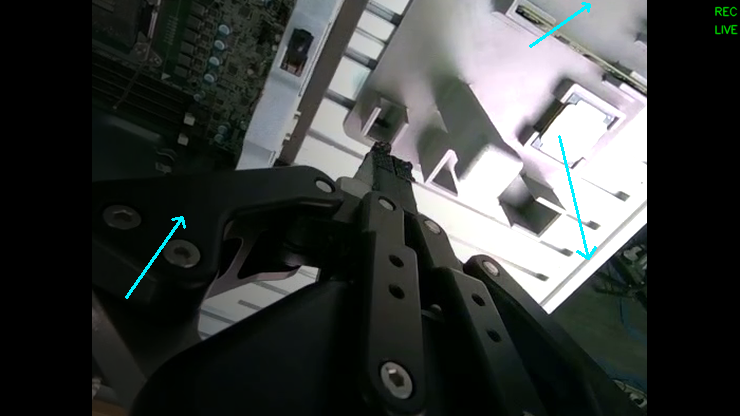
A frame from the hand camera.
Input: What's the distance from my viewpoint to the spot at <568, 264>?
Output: 46.7 cm.
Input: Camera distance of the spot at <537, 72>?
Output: 34.8 cm.
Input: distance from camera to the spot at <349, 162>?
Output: 39.9 cm.
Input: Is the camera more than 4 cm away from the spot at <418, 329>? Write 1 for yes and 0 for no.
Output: 1
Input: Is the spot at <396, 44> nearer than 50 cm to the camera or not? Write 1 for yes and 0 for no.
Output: 1
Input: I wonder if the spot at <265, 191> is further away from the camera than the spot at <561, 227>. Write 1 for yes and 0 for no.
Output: 0
